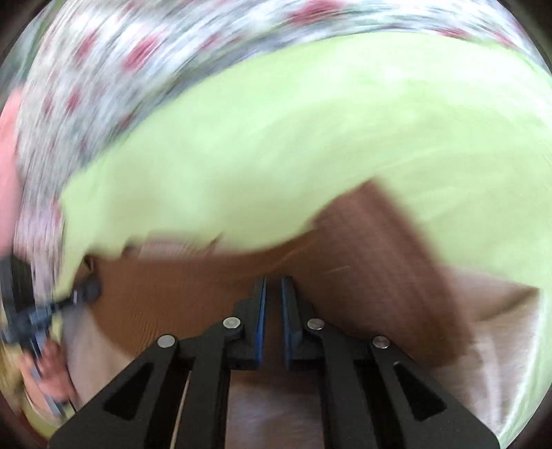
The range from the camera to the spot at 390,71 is 14.0 cm.
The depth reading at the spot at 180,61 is 15.5 cm.
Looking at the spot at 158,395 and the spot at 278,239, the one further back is the spot at 278,239.
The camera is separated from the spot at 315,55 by 15.3 cm.
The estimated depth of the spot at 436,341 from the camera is 6.9 cm.
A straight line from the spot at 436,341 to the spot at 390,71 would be 21.9 cm long.
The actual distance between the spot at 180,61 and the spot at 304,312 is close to 24.8 cm.
